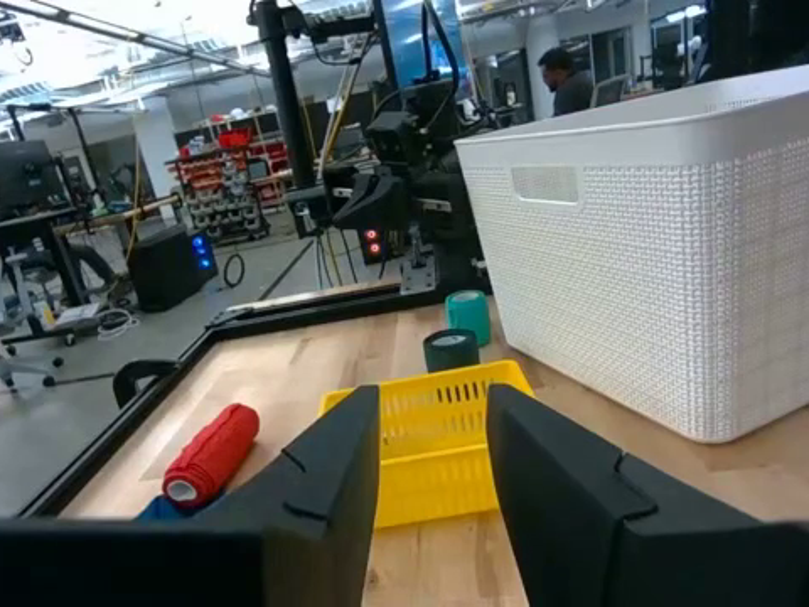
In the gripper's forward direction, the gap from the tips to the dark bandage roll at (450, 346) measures 35 cm.
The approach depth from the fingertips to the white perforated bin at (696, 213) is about 20 cm.
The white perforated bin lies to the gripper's right.
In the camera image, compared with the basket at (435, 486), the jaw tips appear higher.
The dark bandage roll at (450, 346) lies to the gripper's right.
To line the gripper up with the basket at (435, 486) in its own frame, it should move 2 cm right and 16 cm down.
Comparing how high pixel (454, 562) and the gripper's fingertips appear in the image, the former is lower.
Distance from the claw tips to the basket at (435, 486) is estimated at 24 cm.
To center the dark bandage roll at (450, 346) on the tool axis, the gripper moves 5 cm right and 14 cm down.
